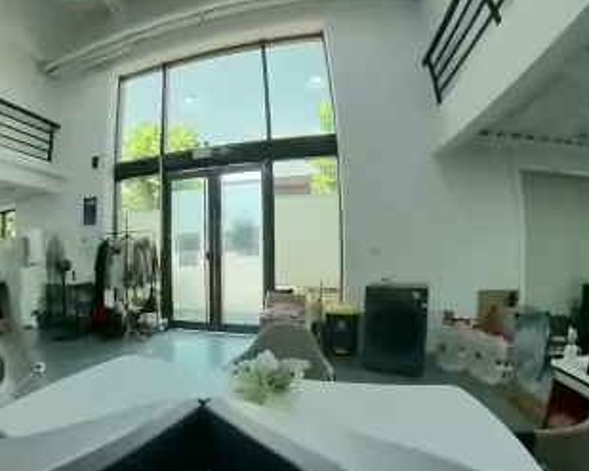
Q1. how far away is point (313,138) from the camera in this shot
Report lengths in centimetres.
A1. 410.6

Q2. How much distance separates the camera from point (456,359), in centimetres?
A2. 278.3

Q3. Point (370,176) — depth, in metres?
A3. 3.840

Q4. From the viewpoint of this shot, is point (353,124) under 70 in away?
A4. Nope.

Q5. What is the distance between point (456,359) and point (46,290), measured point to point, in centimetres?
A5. 575.6

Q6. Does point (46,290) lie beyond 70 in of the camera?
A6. Yep.

